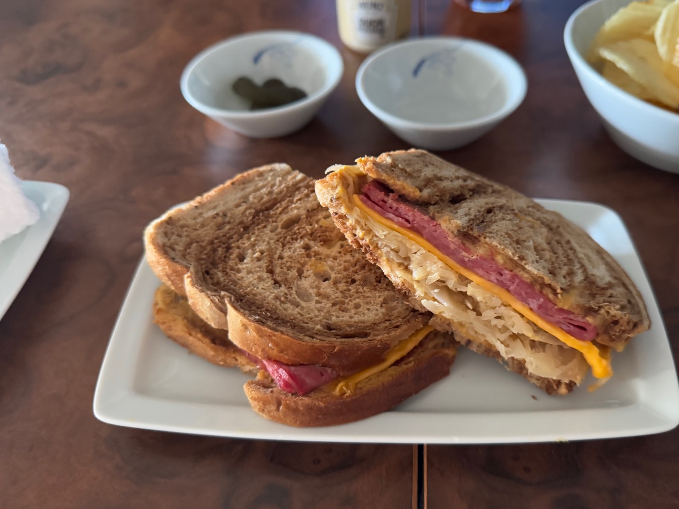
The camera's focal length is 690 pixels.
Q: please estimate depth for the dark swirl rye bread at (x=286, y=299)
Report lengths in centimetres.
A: Around 28.3 cm.
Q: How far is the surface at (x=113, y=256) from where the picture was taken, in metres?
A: Around 0.322 m.
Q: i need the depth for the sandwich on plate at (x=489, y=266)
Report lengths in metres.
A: Around 0.271 m.
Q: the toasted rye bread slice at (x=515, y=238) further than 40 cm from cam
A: No.
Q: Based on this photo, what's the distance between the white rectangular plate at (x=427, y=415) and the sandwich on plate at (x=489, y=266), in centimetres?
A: Around 6.3 cm.
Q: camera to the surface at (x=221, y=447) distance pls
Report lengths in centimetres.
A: Around 25.2 cm.
